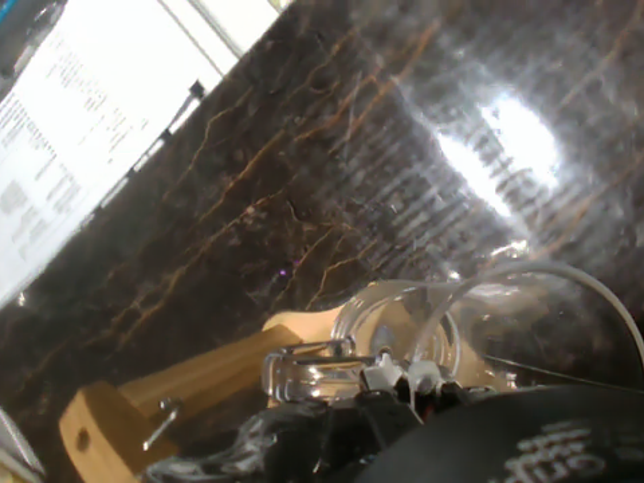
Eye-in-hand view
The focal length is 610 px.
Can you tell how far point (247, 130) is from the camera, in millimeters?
About 453 mm.
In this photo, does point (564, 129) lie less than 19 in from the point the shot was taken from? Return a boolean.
True
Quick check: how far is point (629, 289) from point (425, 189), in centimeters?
About 13.5 cm.
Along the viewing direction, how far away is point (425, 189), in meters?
About 0.409 m.
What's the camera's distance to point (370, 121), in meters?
About 0.421 m.
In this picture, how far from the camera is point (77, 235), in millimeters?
About 510 mm.
